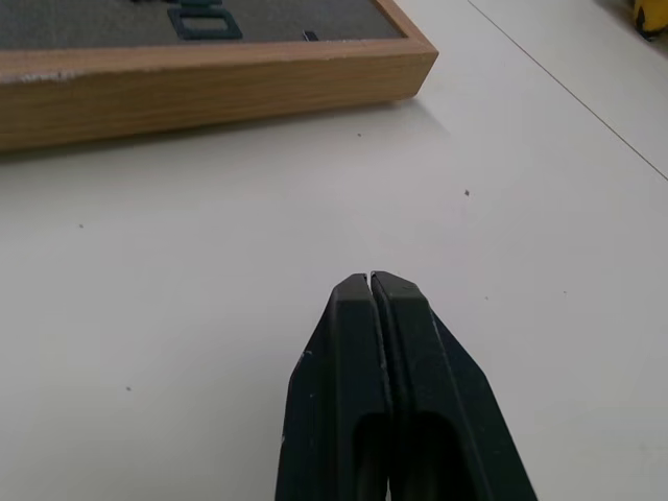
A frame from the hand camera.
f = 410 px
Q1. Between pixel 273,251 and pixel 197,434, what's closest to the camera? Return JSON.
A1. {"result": "pixel 197,434"}

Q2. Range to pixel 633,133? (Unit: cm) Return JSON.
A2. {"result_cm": 22.3}

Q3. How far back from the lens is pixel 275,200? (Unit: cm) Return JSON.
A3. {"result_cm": 13.0}

